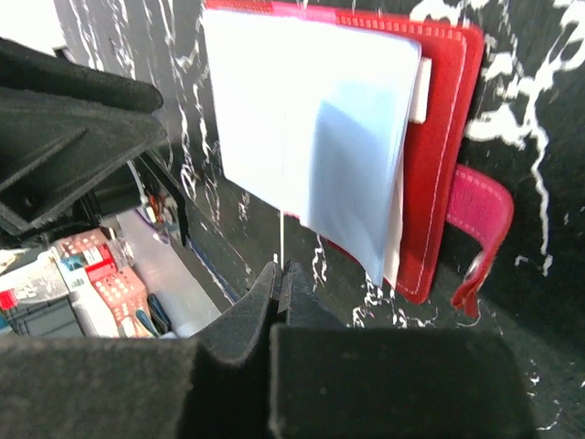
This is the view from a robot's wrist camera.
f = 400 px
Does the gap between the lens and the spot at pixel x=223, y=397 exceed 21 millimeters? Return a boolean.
true
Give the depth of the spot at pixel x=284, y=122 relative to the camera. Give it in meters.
0.184 meters
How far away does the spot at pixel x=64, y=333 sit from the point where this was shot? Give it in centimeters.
239.6 centimeters
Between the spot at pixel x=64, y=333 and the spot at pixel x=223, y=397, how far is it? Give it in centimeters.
279.3 centimeters
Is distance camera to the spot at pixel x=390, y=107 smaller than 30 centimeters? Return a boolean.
true
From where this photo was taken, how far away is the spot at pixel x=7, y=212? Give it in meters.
0.185 meters
